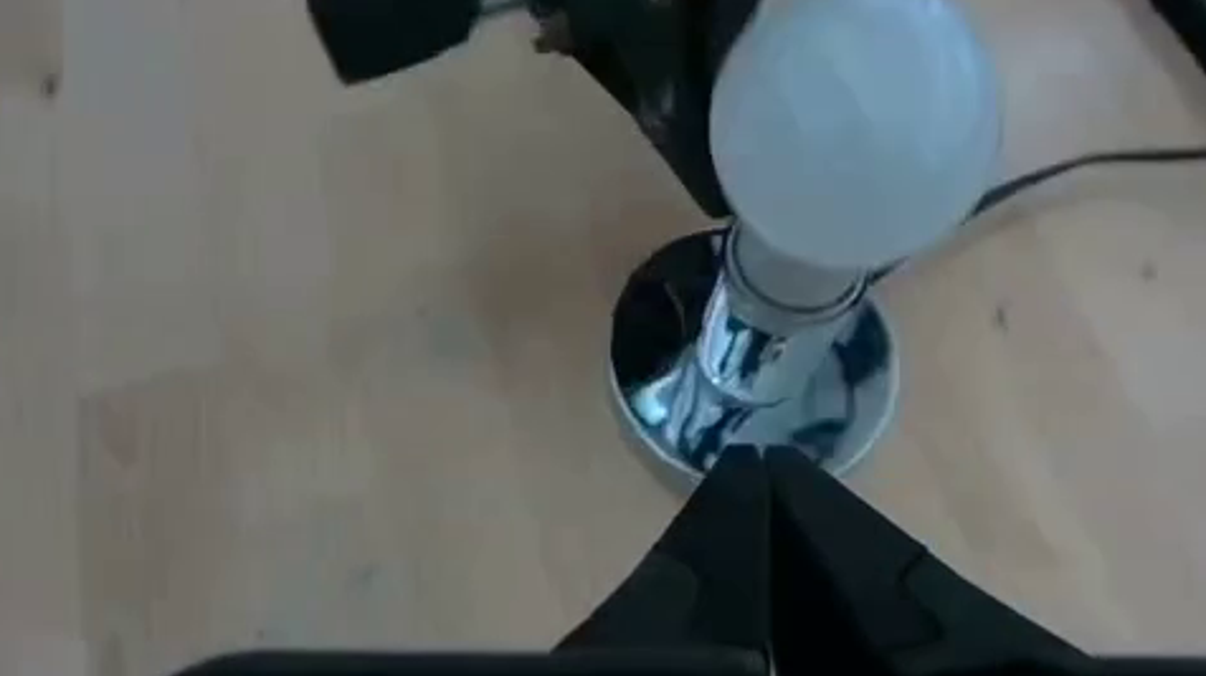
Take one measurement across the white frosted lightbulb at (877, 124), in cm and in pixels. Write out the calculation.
Actual span ≈ 5.7 cm
Edge pixels: (713, 124), (999, 124)
Span in pixels = 999 − 713 = 286 px
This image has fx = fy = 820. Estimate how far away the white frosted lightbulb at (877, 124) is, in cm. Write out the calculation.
Depth = focal length × actual span / span in pixels = 820 × 5.7 / 286 = 16.3 cm
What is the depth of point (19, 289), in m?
0.271
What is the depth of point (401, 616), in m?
0.241
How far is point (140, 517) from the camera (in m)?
0.245
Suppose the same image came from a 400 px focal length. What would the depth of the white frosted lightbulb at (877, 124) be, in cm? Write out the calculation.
Depth = focal length × actual span / span in pixels = 400 × 5.7 / 286 = 8.0 cm
